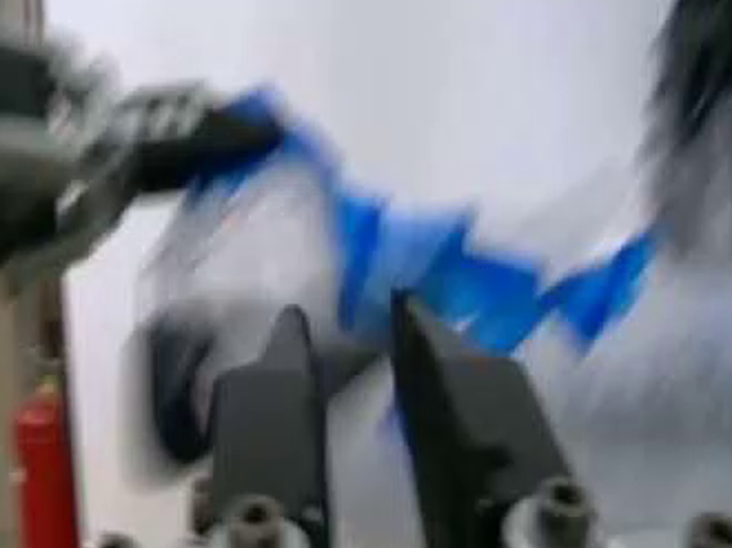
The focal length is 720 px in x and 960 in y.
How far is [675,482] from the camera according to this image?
360mm

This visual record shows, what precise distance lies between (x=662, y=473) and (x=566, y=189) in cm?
14.5

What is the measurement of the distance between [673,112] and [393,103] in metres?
0.208

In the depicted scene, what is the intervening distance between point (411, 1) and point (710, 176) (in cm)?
23.7

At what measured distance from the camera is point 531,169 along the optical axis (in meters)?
0.471

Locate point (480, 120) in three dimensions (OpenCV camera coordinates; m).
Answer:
(0.073, -0.076, 0.494)

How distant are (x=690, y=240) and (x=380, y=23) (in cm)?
26.2

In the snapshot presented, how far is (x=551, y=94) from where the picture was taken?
46.2 centimetres

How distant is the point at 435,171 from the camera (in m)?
0.518

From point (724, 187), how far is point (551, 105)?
0.125m

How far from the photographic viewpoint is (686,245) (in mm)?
370

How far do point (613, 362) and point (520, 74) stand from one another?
157 millimetres

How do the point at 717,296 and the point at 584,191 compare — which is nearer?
the point at 717,296

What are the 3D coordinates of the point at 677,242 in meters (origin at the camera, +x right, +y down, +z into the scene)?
(0.151, -0.011, 0.374)

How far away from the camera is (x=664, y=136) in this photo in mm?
385

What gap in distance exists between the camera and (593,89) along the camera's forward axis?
44.4 cm

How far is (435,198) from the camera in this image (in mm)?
517

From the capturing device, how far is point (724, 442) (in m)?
0.348

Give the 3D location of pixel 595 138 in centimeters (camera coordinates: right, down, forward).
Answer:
(13.2, -5.9, 44.3)
